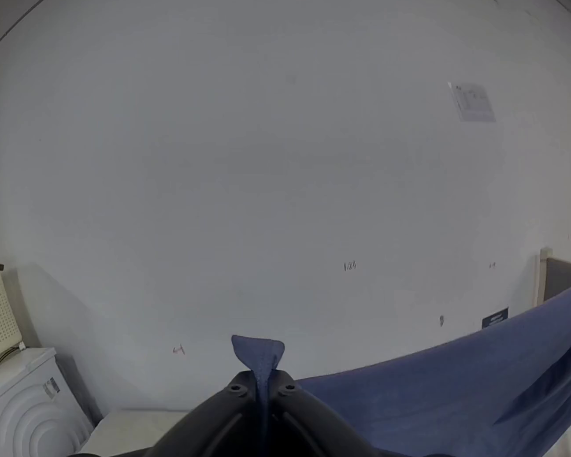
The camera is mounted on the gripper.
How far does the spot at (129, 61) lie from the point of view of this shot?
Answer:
It's about 71.9 cm away.
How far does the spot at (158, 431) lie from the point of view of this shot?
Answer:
It's about 59.7 cm away.
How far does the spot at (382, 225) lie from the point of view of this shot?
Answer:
It's about 76.5 cm away.
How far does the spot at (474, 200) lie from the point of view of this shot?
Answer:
It's about 76.4 cm away.
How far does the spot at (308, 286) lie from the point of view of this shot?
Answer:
It's about 76.9 cm away.
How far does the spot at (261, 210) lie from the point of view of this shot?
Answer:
It's about 75.9 cm away.
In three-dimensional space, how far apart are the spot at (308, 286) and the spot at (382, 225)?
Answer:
Roughly 30.4 cm in a straight line.
